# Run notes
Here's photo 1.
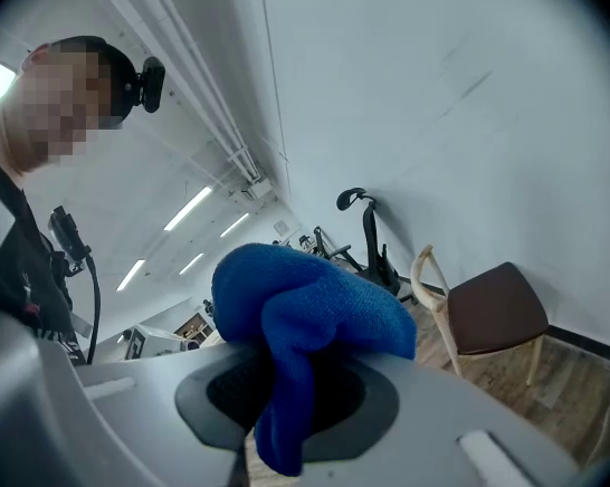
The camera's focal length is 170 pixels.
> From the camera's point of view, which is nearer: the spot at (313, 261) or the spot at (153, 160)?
spot at (313, 261)
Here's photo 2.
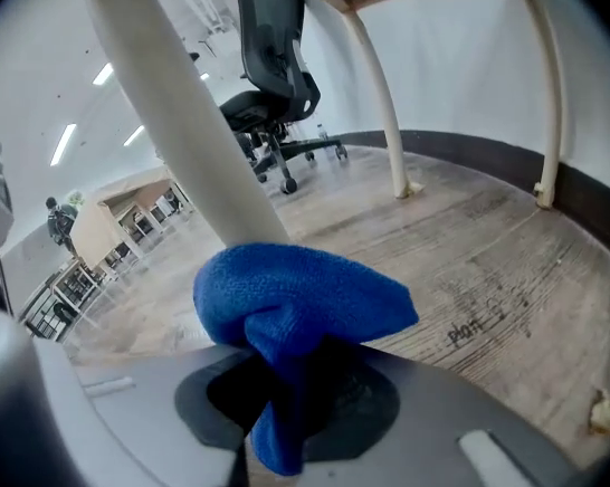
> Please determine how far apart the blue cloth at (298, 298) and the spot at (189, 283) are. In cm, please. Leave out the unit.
46.4
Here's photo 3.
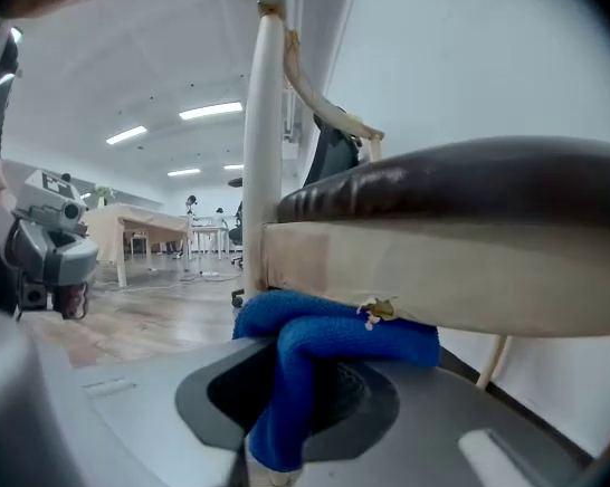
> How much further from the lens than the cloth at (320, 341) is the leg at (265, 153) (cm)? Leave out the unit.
3.4
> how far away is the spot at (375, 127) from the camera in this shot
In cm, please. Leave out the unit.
81.5
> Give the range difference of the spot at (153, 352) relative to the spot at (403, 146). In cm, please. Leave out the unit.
-21.3
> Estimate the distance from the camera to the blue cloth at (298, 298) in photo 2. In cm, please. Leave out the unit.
8.0
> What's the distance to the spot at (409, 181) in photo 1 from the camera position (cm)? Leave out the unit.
83.7
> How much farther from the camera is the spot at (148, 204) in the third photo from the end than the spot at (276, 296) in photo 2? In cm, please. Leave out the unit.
240.9
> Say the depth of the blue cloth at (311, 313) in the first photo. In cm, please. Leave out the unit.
7.8
